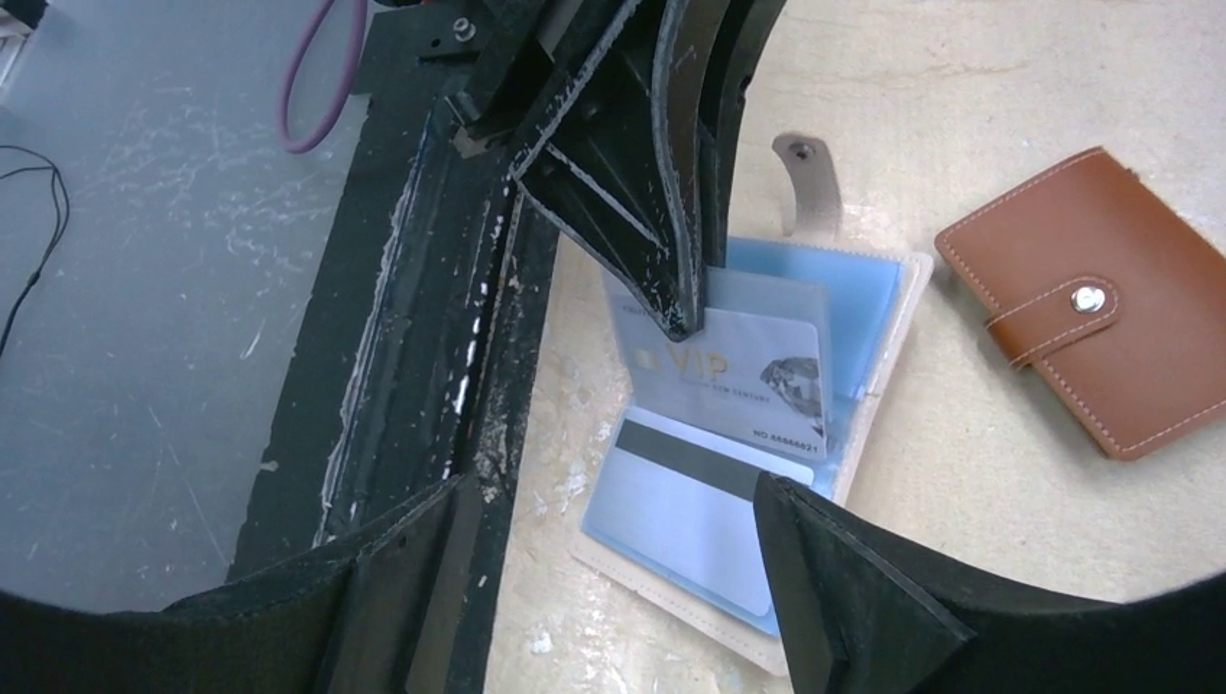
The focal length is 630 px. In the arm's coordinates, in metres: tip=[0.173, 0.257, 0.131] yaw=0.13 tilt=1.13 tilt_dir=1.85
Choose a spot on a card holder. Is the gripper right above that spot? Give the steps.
Card holder: at (1096, 275)
Going straight down, the gripper lands at: (699, 500)
Offset right in the picture: about 0.148 m
Offset up in the picture: about 0.074 m
Picture right, in the arm's axes = (cos(yaw), sin(yaw)) = (cos(0.13), sin(0.13)) = (0.992, 0.130)
Picture up, in the arm's axes = (-sin(yaw), cos(yaw)) = (-0.130, 0.992)
Move = offset right * picture right + offset up * picture up = 0.148 * (0.992, 0.130) + 0.074 * (-0.130, 0.992) = (0.137, 0.093) m
New position = tip + move = (0.173, 0.257) + (0.137, 0.093) = (0.310, 0.350) m
Distance to move = sqrt(0.137^2 + 0.093^2) = 0.166 m
Lined up (within 0.02 m)? 0.166 >= 0.02, so no
